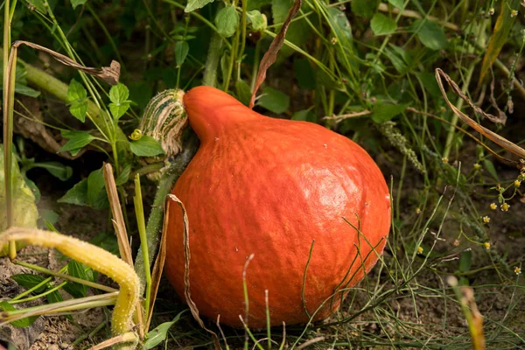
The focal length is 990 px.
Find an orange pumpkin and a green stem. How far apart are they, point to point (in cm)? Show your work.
Orange pumpkin: at (272, 214), depth: about 72.8 cm
Green stem: at (159, 205), depth: about 79.9 cm
Difference across the image: about 9.1 cm
Depth difference = 79.9 - 72.8 = 7.1 cm
Total distance = sqrt(difference across the image^2 + depth difference^2) = sqrt(9.1^2 + 7.1^2) = 11.5 cm
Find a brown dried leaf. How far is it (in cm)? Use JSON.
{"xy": [66, 60], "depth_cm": 73.5}
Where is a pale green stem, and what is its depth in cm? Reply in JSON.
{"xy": [142, 239], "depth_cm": 67.3}
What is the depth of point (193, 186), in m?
0.76
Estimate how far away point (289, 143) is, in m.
0.76
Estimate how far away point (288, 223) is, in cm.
72.6
